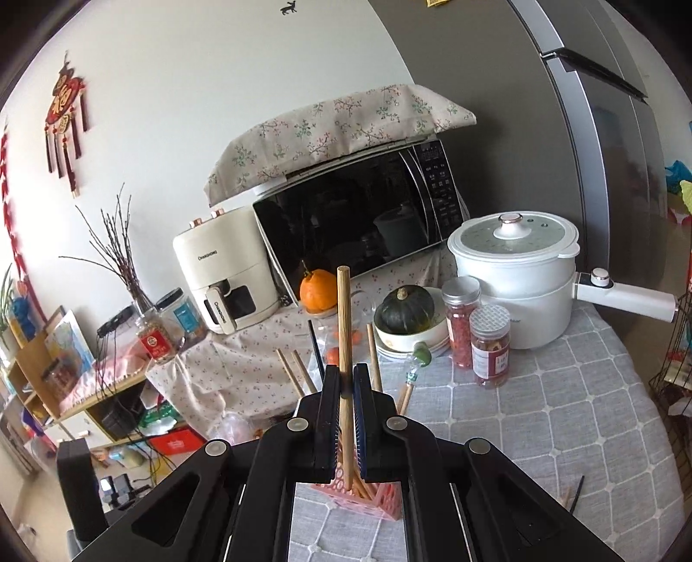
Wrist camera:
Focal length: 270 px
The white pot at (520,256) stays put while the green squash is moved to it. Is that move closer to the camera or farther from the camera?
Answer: closer
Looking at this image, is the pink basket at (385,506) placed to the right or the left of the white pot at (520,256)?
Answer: left
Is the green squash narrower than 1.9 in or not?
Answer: no
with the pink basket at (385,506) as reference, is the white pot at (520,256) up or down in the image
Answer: up
